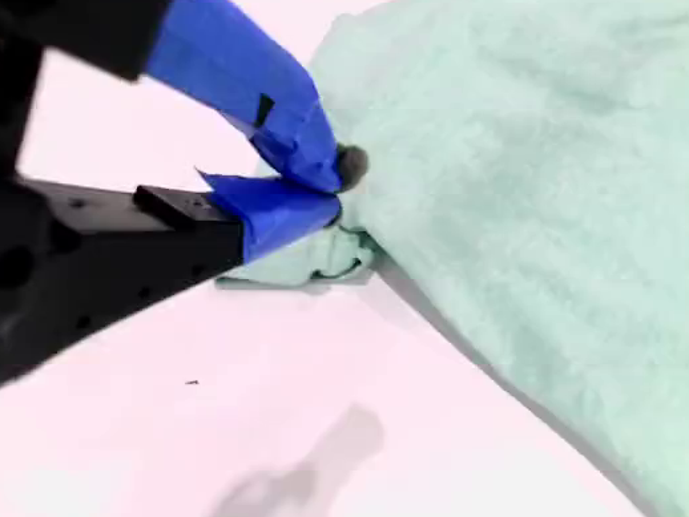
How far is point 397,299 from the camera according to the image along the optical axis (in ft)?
0.550

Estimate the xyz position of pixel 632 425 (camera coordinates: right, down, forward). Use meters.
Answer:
(0.067, 0.039, 0.118)

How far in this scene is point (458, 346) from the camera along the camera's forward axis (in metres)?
0.151

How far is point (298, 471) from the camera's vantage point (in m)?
0.157

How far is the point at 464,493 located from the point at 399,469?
1.9cm

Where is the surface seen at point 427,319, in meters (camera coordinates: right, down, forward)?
(0.025, 0.019, 0.159)

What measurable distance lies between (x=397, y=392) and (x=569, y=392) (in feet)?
0.159

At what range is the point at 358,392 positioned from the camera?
0.159 meters

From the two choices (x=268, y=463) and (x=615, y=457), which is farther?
(x=268, y=463)

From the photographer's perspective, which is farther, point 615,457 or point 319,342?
point 319,342

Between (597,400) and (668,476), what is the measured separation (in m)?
0.021

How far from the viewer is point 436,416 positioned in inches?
5.71

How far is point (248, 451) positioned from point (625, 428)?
0.109 metres

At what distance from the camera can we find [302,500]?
0.153 meters

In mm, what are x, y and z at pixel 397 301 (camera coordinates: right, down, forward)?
(17, 13, 167)

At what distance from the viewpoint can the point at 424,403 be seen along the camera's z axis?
0.486ft

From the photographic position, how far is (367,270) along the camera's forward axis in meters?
0.178

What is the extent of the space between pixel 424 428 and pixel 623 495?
0.050 meters

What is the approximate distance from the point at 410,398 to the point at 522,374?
0.108 feet

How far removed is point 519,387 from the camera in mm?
135
